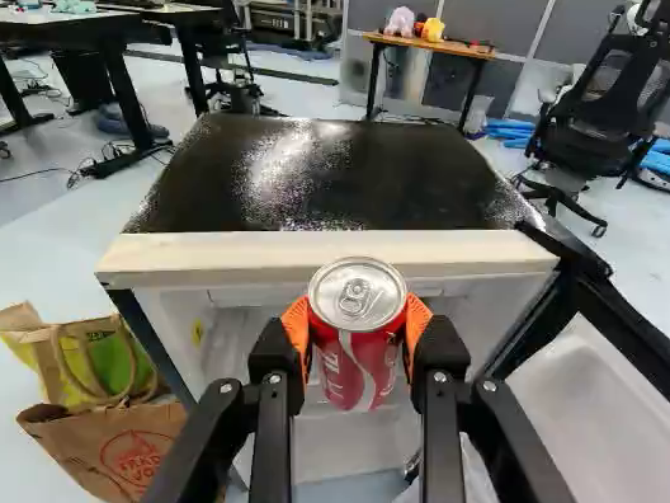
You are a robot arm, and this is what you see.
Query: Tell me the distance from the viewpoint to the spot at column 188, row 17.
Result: 1727 millimeters
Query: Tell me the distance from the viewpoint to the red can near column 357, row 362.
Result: 180 millimeters
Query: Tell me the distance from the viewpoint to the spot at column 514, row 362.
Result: 386 millimeters
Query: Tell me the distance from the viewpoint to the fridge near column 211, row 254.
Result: 274 millimeters
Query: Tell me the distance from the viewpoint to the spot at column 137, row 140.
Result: 1988 millimeters
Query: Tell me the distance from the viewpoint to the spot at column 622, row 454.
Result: 245 millimeters
